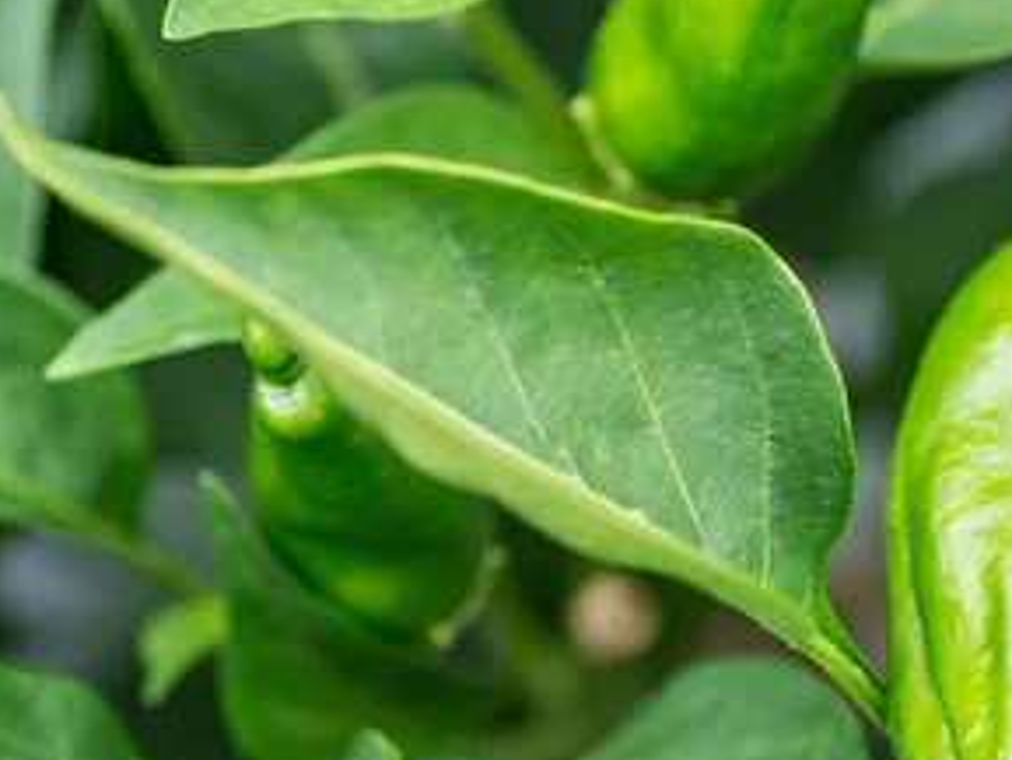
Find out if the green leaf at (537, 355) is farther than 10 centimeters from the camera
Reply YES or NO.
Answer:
YES
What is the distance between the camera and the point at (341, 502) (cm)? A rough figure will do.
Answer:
Close to 36 centimeters.
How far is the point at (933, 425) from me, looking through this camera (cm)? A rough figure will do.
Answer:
Approximately 35 centimeters.
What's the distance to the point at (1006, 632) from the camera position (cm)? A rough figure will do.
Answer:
Around 33 centimeters.
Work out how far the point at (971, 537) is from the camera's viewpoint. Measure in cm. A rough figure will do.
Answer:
Depth: 34 centimeters.
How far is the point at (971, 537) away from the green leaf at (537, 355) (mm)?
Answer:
They're about 46 millimeters apart.
